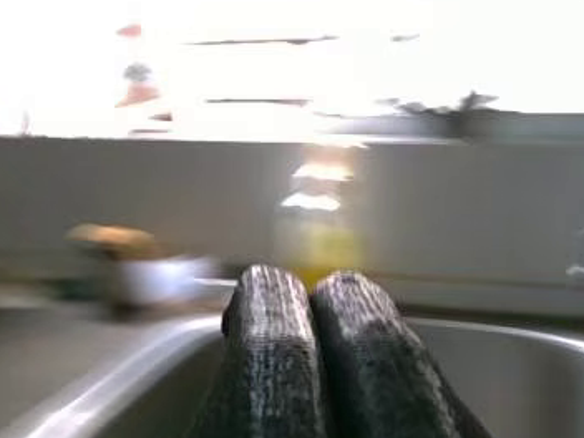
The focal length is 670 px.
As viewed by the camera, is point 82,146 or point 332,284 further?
point 82,146

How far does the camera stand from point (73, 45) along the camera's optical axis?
95.6 cm

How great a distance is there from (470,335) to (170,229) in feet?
1.22

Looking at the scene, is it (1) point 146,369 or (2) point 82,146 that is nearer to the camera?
(1) point 146,369

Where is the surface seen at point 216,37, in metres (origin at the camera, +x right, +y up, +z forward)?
(-0.102, 0.243, 0.903)

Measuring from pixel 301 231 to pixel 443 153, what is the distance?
0.17 metres

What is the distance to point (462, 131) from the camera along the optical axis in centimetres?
78.8

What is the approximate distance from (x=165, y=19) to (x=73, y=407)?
2.043 ft

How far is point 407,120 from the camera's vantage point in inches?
31.72

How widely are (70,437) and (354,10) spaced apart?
627 mm

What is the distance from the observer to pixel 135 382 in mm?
507

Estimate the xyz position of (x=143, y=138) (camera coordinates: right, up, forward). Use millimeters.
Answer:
(-183, 99, 822)

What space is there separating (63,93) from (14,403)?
24.36 inches

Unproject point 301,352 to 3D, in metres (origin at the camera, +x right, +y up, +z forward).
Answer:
(0.001, -0.014, 0.073)

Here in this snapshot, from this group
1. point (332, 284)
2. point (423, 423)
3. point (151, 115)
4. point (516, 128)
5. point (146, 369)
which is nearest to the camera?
point (423, 423)

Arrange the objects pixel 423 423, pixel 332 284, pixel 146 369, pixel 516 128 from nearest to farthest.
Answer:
pixel 423 423, pixel 332 284, pixel 146 369, pixel 516 128

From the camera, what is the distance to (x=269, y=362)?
2.75 inches

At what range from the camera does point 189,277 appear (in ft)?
2.39

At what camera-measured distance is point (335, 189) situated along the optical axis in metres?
0.71

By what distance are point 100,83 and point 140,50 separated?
7.7cm

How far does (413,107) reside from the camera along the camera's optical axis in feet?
2.65

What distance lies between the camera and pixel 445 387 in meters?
0.07

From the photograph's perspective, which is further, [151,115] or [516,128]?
[151,115]
